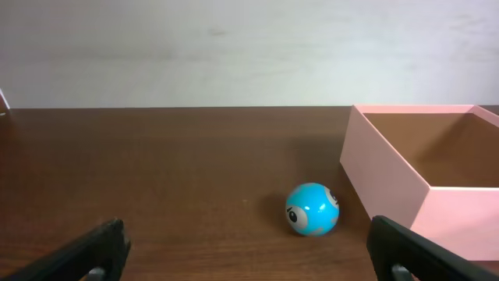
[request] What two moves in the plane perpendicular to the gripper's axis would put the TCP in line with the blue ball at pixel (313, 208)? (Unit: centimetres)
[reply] right 6.6, down 10.7
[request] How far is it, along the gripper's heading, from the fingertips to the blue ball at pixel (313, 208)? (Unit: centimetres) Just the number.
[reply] 13.6
